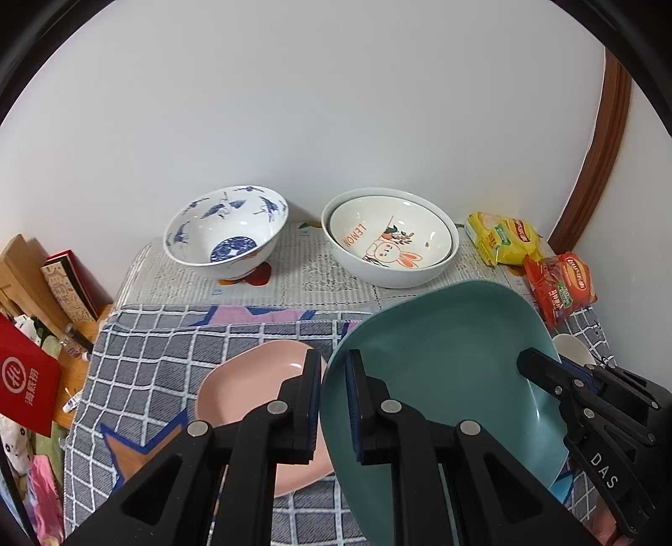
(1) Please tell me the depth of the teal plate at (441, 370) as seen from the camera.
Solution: Roughly 5.4 in from the viewpoint.
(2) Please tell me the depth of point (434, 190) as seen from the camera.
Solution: Roughly 16.6 in from the viewpoint.
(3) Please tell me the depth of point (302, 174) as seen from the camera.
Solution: Roughly 15.2 in from the viewpoint.
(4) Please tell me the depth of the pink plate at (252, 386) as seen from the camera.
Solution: Roughly 9.7 in from the viewpoint.
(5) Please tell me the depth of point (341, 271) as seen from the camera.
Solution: Roughly 14.7 in from the viewpoint.
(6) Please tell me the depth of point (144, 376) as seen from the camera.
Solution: Roughly 9.6 in from the viewpoint.
